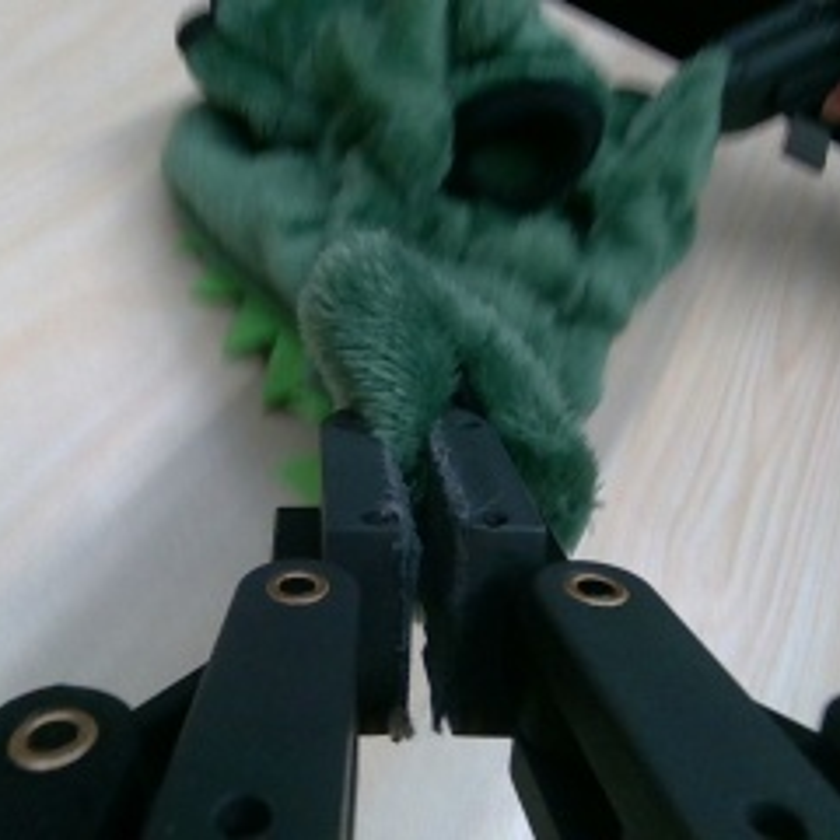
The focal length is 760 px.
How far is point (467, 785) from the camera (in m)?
0.159
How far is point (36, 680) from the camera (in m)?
0.151
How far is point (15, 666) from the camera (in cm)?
15.2
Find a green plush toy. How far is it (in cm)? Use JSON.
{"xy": [442, 194], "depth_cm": 19.0}
